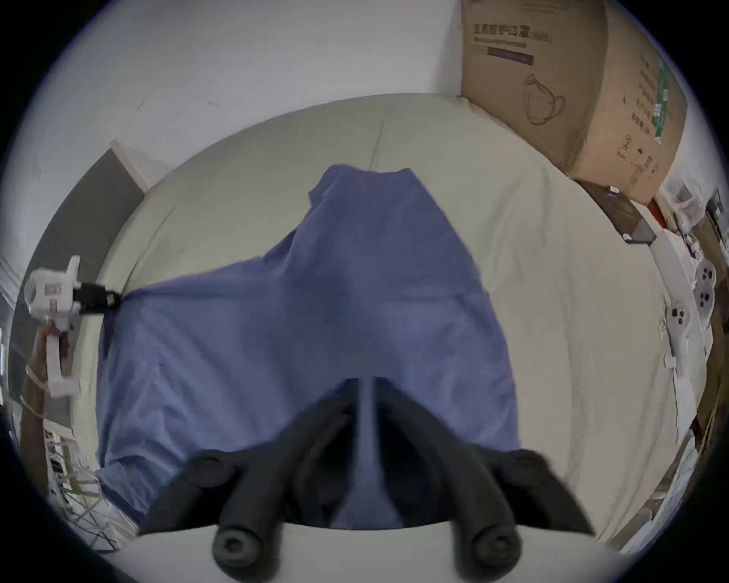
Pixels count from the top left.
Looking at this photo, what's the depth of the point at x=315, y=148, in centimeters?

roughly 33.8 cm

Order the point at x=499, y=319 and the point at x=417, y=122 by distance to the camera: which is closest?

the point at x=499, y=319

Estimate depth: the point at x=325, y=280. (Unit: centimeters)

roughly 19.0 cm

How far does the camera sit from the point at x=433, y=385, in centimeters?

roughly 14.0 cm

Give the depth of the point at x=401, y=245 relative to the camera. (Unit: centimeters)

roughly 19.5 cm

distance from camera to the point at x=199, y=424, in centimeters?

roughly 14.1 cm

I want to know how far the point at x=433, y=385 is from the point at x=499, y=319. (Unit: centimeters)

roughly 7.8 cm

